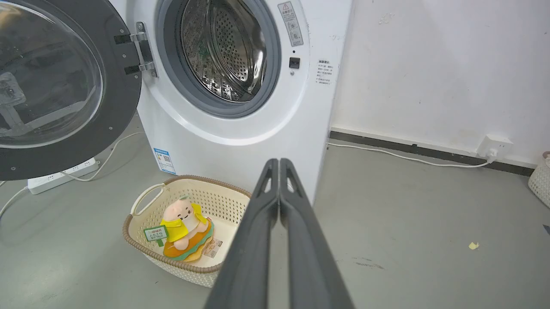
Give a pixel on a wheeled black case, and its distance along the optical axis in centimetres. Wheeled black case not found.
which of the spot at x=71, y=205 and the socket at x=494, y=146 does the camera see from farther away The socket at x=494, y=146.
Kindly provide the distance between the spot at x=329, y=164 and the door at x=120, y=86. 79.3 centimetres.
